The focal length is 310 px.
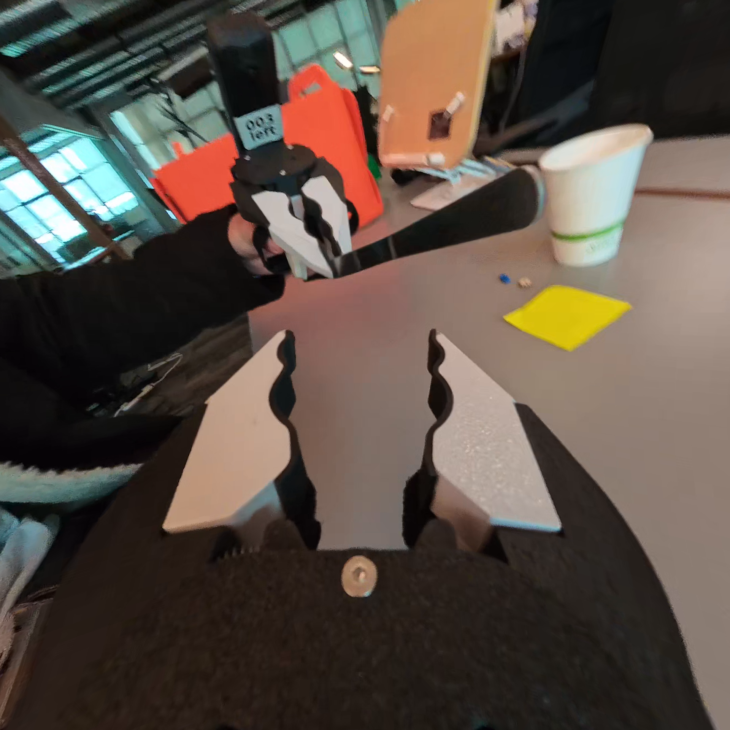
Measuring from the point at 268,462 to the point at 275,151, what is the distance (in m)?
0.302

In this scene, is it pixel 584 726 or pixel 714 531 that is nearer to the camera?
pixel 584 726

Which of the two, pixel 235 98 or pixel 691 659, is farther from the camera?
pixel 235 98

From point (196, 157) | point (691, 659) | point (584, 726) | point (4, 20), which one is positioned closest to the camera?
point (584, 726)

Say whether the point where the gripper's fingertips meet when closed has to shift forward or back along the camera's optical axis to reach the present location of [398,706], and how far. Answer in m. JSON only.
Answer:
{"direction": "back", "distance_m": 0.115}

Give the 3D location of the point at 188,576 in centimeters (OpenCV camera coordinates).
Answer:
(-3.0, 3.7, 5.3)

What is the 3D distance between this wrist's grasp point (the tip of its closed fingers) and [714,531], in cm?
21.2

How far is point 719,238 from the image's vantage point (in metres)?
0.306

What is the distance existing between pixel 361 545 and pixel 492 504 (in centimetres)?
19.1

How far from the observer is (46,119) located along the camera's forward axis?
4.564 metres

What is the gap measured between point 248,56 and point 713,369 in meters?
0.397

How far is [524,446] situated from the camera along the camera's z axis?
77 mm

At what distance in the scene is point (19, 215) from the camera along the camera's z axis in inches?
176.14

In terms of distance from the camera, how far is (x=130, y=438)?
1.226 feet

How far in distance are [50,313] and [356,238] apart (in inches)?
22.15

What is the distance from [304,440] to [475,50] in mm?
566

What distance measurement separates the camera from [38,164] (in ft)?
12.801

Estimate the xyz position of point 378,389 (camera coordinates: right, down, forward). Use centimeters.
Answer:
(1.5, 2.7, 33.5)

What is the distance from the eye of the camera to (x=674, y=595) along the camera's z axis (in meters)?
0.151

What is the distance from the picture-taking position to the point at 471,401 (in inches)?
3.62

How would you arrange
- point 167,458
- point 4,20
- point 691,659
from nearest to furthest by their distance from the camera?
point 167,458, point 691,659, point 4,20

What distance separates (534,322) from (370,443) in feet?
0.688

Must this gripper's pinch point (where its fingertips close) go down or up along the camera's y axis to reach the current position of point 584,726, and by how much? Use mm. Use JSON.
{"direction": "down", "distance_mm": 58}

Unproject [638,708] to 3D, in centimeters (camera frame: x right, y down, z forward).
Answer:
(3.4, 4.2, 3.8)

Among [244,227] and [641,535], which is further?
[244,227]

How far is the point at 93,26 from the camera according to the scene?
425.7cm

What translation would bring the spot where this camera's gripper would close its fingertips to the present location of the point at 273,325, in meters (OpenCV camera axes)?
(-0.165, -0.057, 0.404)
